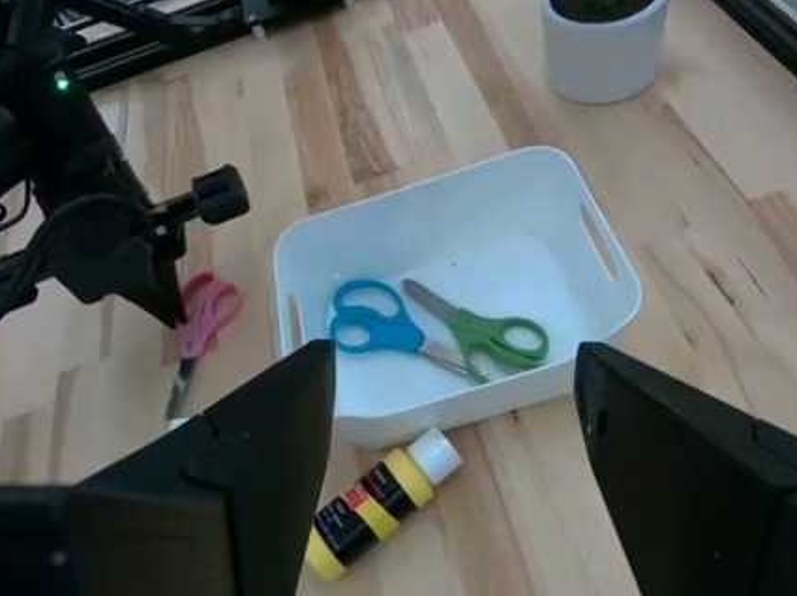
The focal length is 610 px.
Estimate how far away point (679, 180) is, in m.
0.447
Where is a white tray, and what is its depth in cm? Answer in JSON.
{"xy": [477, 231], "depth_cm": 43.4}
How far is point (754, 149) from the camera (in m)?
0.447
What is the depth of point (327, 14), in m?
0.687
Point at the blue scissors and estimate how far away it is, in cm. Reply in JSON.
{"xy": [392, 332], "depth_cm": 41.5}
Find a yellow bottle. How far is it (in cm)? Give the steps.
Position in the image: (364, 514)
Edge pixels: (360, 479), (398, 525)
Size in pixels = √((398 − 360)² + (525 − 479)²) = 60 px
Physical size ≈ 3.2 cm
Distance from the camera = focal length × physical size / size in pixels = 610 × 3.2 / 60 = 32.5 cm
